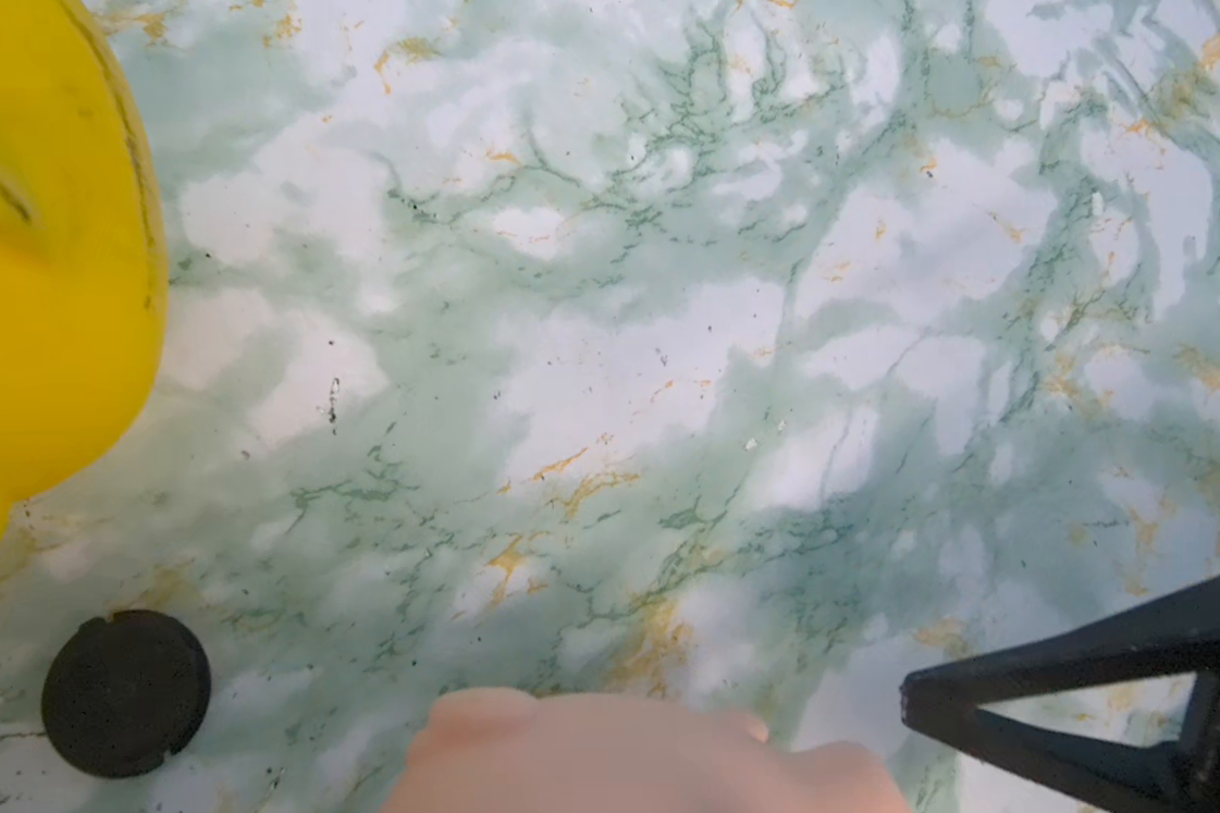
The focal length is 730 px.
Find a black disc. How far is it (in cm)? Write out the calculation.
Position in the image: (128, 679)
Opposite edges: (68, 643), (184, 745)
Size in the image = sqrt((184 - 68)^2 + (745 - 643)^2) = 154 px
Actual size: about 3.5 cm
Distance = focal length * actual size / size in the image = 730 * 3.5 / 154 = 16.6 cm
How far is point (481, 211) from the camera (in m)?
0.224
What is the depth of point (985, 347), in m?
0.268
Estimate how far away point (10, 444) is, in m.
0.120
